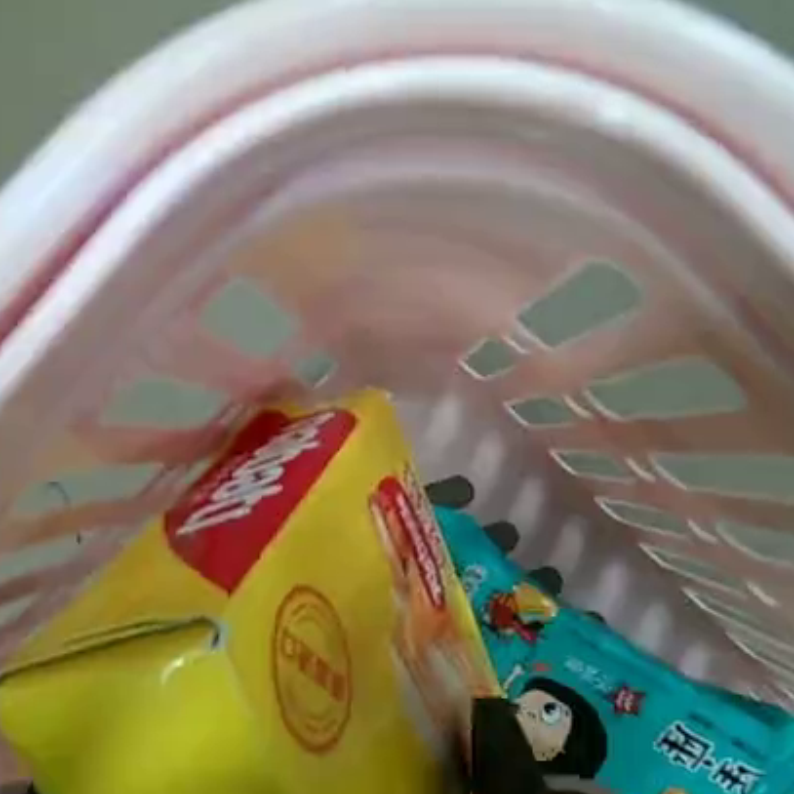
If the yellow pack were shoved to the left across the picture, would it head toward the middle or the edge?
the edge
In a vertically flipped version of this photo, is the yellow pack on the right or left?
left
